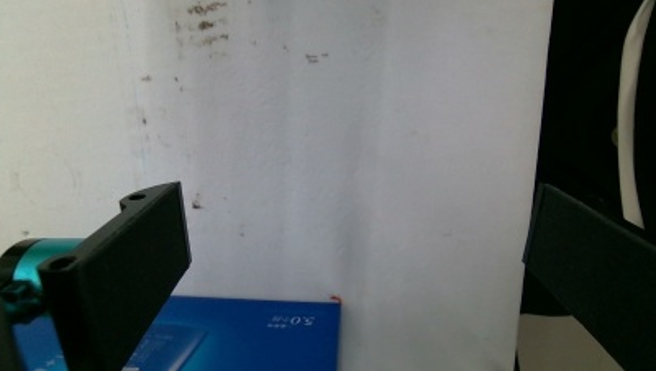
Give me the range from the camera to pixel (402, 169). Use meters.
0.267
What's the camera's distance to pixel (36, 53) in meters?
0.267
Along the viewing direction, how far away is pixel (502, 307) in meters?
0.284
